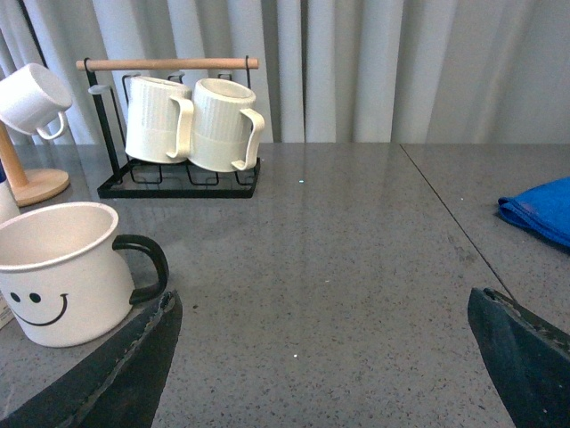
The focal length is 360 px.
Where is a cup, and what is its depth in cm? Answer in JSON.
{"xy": [68, 290], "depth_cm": 24.8}
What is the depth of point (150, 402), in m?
0.08
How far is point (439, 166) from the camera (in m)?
0.59
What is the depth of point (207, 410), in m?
0.23
